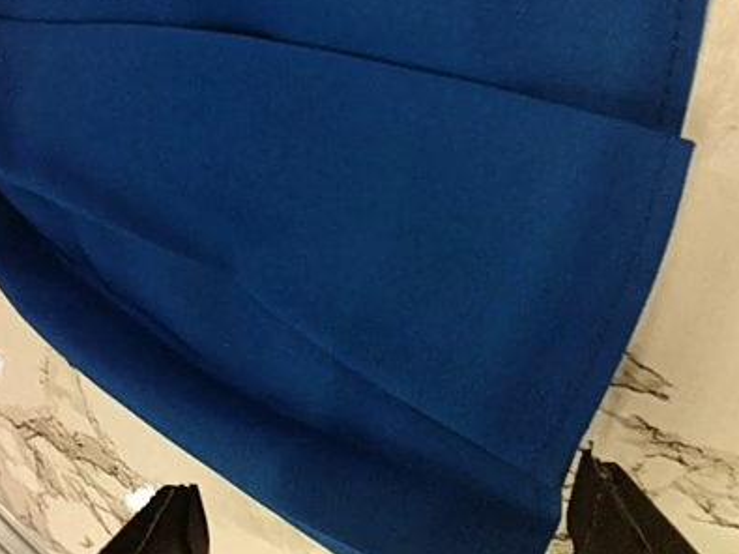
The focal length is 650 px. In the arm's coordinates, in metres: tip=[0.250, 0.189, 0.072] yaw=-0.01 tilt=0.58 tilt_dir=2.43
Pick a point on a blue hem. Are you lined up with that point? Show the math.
Blue hem: pixel (644, 253)
Going straight down, the gripper lands at: (473, 400)
Error right in the image ≈ 0.035 m
Error up in the image ≈ 0.035 m
Image right, in the arm's axes = (cos(yaw), sin(yaw)) = (cos(-0.01), sin(-0.01)) = (1.000, -0.010)
Image up, in the arm's axes = (-sin(yaw), cos(yaw)) = (0.010, 1.000)
Move = error right · image right + error up · image up = 0.035 · (1.000, -0.010) + 0.035 · (0.010, 1.000) = (0.035, 0.035) m
New position = tip + move = (0.250, 0.189) + (0.035, 0.035) = (0.285, 0.224) m
Length of the move = √(0.035² + 0.035²) = 0.049 m
Lined up (within 0.02 m)? 0.049 ≥ 0.02, so no
